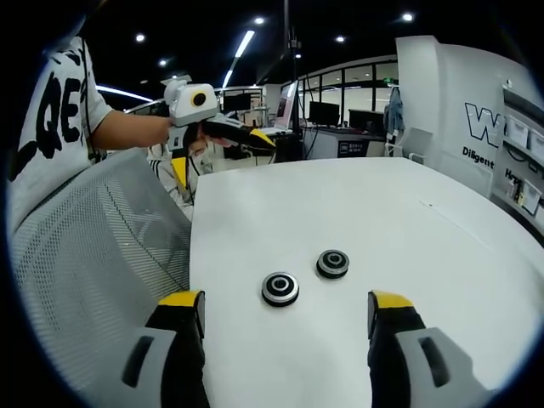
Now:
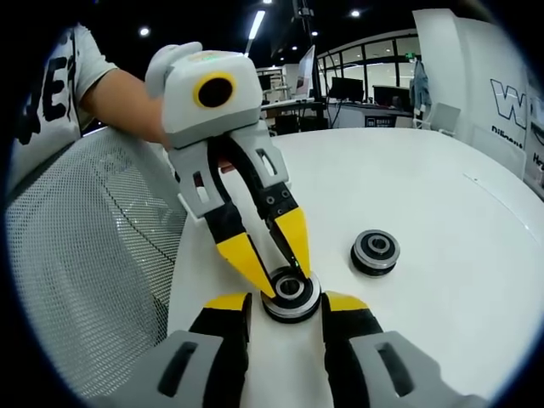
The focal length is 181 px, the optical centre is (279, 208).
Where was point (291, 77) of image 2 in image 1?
[271, 98]
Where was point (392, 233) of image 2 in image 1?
[345, 251]
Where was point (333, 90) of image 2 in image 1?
[310, 116]
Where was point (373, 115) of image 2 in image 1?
[346, 140]
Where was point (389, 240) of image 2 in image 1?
[342, 256]
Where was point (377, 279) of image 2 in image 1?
[334, 281]
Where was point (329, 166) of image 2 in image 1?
[302, 198]
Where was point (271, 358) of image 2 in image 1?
[270, 330]
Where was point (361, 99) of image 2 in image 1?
[336, 124]
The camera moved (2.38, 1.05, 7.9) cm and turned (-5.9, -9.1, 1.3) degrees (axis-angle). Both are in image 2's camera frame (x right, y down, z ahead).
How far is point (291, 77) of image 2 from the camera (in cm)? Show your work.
In image 1: (271, 98)
Lens distortion: too large to triangulate
Estimated depth ≈ 405.9 cm
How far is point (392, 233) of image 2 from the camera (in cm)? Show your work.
In image 1: (345, 251)
Lens distortion: too large to triangulate
Estimated depth ≈ 16.5 cm
